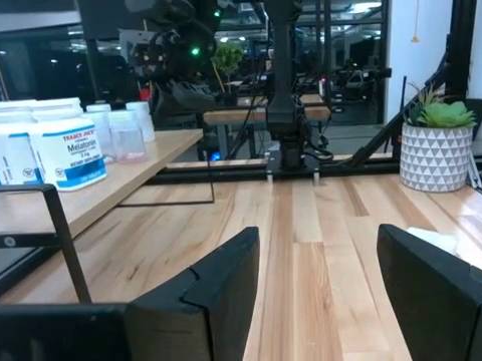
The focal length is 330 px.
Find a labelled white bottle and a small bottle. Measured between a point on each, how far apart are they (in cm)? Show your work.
Labelled white bottle: pixel (6, 133), depth: about 28.7 cm
Small bottle: pixel (125, 128), depth: about 38.9 cm
Offset across the image: about 5.9 cm
Depth offset = 38.9 - 28.7 = 10.2 cm
Straight-line distance = sqrt(offset across the image^2 + depth offset^2) = sqrt(5.9^2 + 10.2^2) = 11.8 cm
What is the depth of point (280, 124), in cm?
70.7
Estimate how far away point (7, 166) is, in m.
0.296
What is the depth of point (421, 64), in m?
3.553
